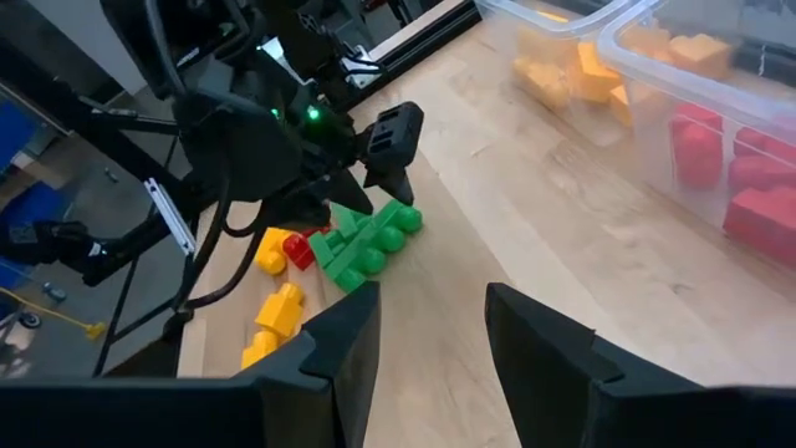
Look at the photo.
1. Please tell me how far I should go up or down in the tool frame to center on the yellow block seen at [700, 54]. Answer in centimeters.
up 7.5
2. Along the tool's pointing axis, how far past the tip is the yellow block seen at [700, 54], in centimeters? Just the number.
28.4
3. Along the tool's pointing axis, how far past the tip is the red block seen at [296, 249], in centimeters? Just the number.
37.0
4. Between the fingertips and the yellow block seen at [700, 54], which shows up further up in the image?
the yellow block seen at [700, 54]
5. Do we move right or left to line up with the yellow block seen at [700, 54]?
right
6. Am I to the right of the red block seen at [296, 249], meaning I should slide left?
yes
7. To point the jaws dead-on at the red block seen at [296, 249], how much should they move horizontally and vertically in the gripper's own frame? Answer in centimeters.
left 14.1, then down 15.1
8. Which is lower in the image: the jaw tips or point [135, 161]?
the jaw tips
